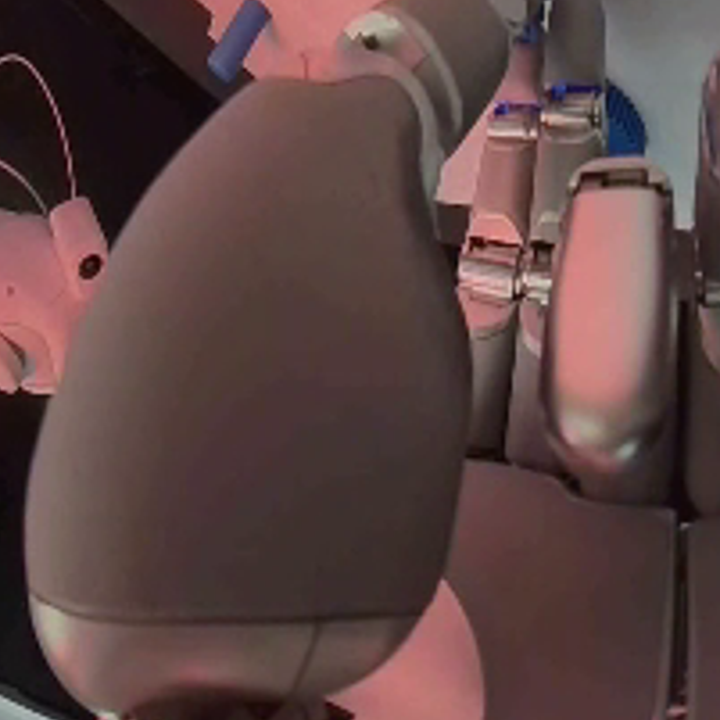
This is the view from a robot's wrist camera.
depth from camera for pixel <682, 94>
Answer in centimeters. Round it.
12 cm.
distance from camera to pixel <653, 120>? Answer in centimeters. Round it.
14 cm.
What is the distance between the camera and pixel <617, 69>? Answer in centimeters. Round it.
13 cm.
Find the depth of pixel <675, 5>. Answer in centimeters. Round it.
10 cm.
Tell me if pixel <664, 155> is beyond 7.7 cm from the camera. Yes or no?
Yes.
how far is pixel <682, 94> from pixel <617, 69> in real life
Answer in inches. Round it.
1 in.
